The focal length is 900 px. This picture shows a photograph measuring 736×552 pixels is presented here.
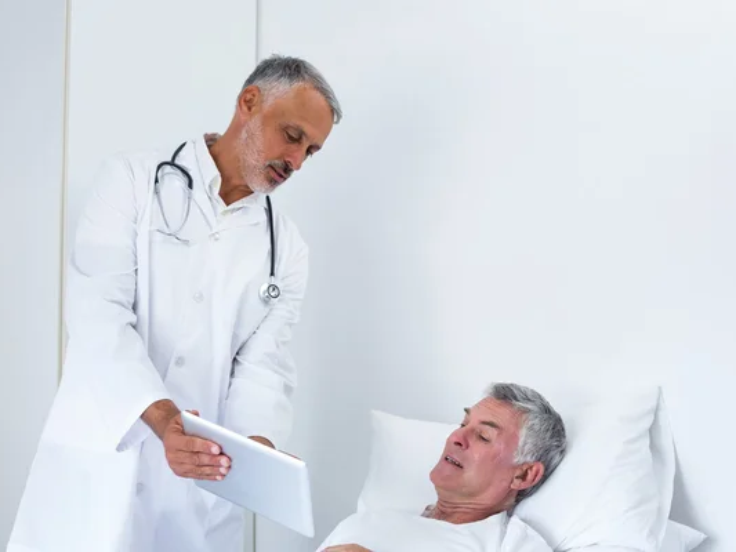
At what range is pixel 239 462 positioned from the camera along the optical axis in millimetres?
1365

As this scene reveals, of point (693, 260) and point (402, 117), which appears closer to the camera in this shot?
point (693, 260)

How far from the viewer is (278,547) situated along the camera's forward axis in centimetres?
256

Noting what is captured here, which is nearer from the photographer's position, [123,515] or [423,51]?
[123,515]

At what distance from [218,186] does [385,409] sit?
79cm

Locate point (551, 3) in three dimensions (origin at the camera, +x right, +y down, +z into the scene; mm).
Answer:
(425, -631, 2079)

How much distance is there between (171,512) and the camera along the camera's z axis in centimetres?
177

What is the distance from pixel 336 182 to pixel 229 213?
0.70m

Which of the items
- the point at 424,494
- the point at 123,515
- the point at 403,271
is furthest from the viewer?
the point at 403,271

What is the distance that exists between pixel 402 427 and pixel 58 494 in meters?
0.77

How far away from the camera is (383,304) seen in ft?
7.82

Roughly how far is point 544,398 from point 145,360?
0.86 meters

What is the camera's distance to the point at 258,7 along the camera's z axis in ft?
9.41

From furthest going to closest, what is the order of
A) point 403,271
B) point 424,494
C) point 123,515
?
1. point 403,271
2. point 424,494
3. point 123,515

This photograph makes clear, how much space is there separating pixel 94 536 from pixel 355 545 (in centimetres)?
47

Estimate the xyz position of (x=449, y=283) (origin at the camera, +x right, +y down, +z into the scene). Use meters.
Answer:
(0.20, 0.02, 2.23)

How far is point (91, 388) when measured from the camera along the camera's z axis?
5.35 ft

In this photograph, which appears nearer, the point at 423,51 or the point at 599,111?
the point at 599,111

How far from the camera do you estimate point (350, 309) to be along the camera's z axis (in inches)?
97.4

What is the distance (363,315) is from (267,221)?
0.56m

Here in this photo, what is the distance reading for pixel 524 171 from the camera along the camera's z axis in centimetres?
209

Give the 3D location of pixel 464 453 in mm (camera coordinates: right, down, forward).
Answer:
(193, 353, 1792)

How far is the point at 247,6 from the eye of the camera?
2835mm
